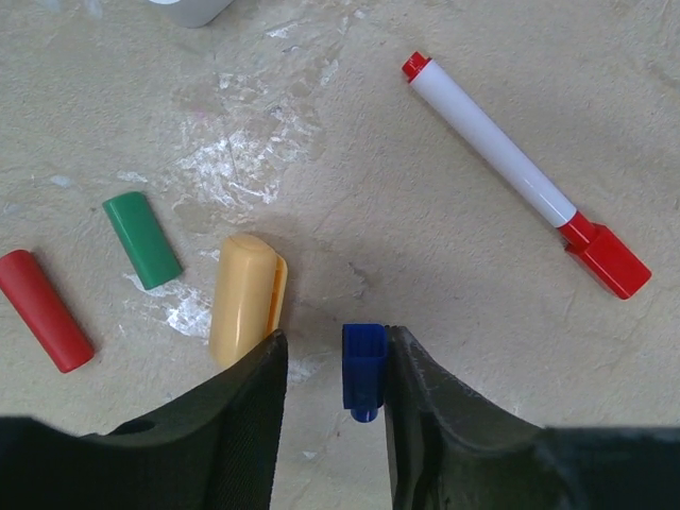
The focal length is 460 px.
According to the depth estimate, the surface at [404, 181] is 14.9 cm from the camera.
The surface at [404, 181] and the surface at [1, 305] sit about 14.2 cm from each other.
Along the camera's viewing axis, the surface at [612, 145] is 14.5 cm out.
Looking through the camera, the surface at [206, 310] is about 15.9 cm away.
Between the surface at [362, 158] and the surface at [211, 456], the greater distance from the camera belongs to the surface at [362, 158].
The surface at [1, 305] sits 16.0 cm from the camera.
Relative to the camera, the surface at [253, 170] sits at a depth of 14.9 cm.
